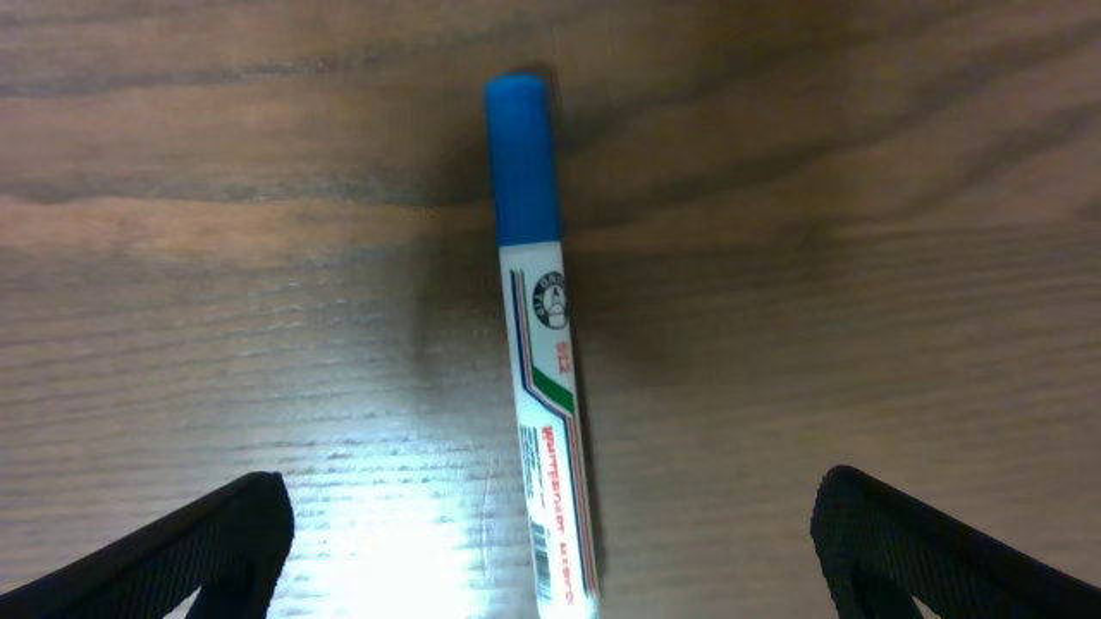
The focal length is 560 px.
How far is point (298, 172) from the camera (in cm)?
14.1
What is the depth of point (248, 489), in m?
0.084
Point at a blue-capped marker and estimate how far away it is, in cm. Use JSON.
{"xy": [522, 143], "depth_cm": 12.9}
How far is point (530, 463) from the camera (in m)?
0.133
